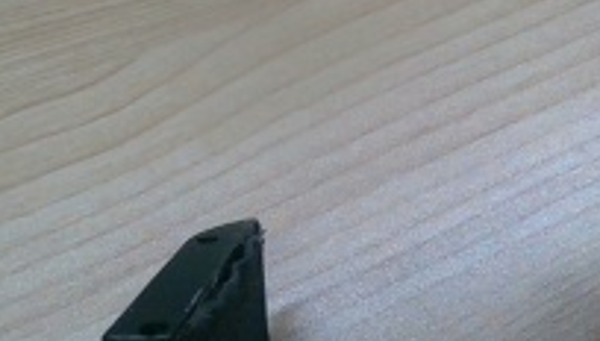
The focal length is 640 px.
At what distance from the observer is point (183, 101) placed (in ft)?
0.466

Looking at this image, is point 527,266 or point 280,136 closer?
point 527,266

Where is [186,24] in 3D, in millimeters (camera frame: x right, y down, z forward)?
(-25, -33, 155)

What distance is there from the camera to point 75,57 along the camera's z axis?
15.3 centimetres

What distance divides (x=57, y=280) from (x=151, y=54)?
0.056 m

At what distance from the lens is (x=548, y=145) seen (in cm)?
12.4

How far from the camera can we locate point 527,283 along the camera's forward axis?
10.8 cm

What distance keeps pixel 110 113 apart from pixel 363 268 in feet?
0.214

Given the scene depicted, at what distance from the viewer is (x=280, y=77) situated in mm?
143

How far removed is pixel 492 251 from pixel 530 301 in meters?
0.012

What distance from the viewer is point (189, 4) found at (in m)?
0.160

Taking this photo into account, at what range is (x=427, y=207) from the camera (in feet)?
0.393

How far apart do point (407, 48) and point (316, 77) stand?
0.022 metres

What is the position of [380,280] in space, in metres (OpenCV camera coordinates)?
(0.015, 0.020, 0.112)

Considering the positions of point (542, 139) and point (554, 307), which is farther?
point (542, 139)

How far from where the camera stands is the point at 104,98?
0.145 metres

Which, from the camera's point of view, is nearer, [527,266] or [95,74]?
[527,266]

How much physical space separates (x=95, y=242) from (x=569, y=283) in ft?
0.286

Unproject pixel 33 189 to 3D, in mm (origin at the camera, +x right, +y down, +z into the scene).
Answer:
(-51, 4, 133)

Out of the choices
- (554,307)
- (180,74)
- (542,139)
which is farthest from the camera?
(180,74)

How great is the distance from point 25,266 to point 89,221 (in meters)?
0.014

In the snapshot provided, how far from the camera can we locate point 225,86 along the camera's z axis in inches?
5.64

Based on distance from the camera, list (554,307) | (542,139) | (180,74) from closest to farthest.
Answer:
(554,307) < (542,139) < (180,74)
